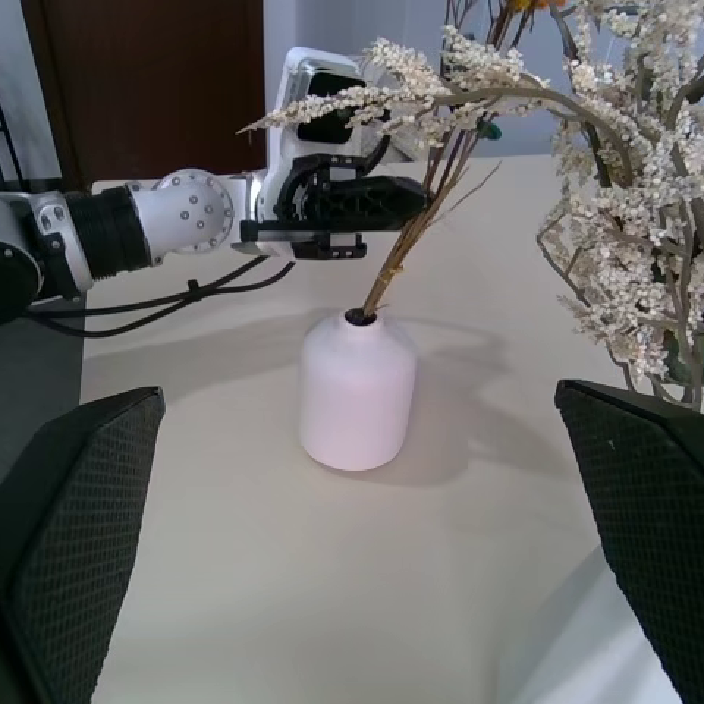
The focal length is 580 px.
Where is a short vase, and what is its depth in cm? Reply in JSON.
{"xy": [355, 387], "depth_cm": 34.6}
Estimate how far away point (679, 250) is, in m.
0.152
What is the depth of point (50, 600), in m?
0.060
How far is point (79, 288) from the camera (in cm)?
37.5
